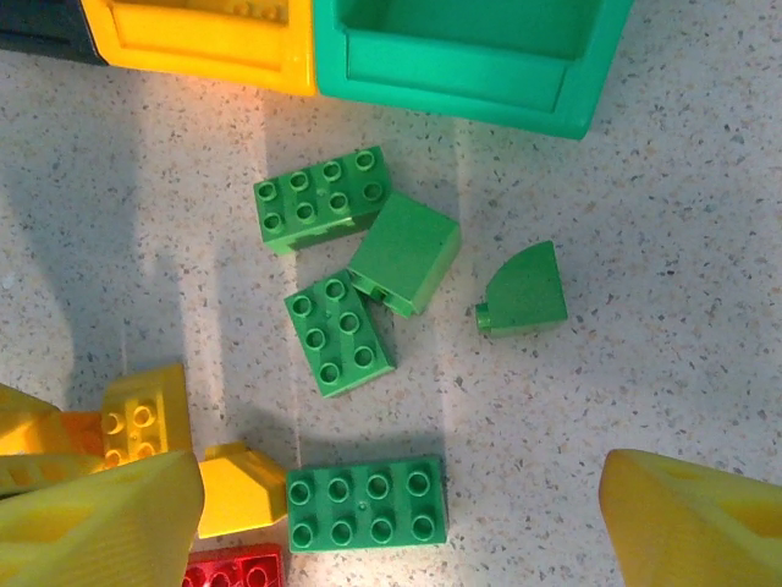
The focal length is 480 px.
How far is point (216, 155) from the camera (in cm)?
25.8
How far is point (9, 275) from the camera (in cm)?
26.6
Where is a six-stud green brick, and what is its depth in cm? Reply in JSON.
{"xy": [340, 336], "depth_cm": 20.5}
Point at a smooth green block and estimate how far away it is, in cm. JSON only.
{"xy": [406, 253], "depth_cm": 19.5}
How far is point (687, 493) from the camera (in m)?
0.070
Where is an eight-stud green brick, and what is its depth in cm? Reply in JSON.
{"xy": [324, 199], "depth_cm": 22.0}
